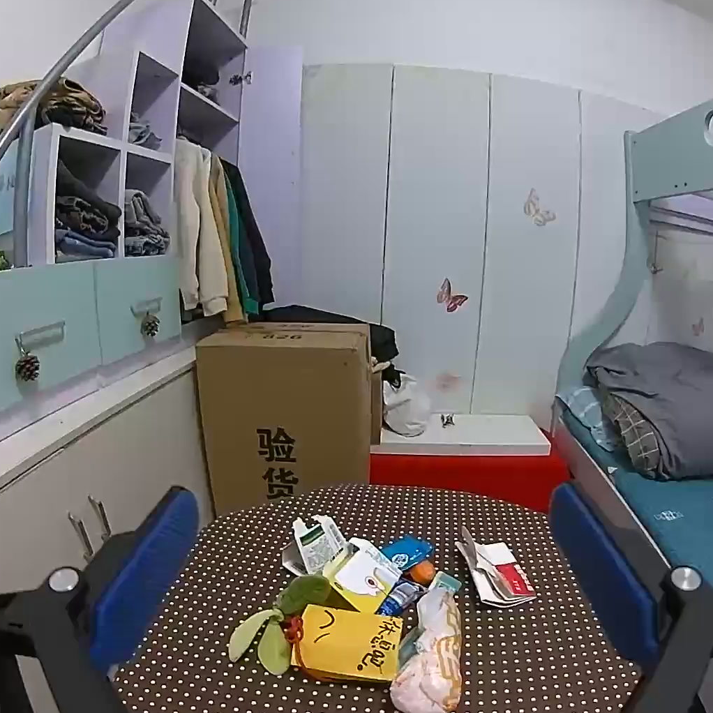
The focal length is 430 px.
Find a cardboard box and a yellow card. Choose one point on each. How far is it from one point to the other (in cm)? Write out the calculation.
Cardboard box: at (285, 405), depth ≈ 107.8 cm
Yellow card: at (343, 644), depth ≈ 30.4 cm
Difference across the image ≈ 23.6 cm
Depth difference = 107.8 - 30.4 = 77.4 cm
Straight-line distance = √(difference across the image² + depth difference²) = √(23.6² + 77.4²) = 80.9 cm
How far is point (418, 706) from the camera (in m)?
0.252
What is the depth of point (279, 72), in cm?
142.5
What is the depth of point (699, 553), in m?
0.748
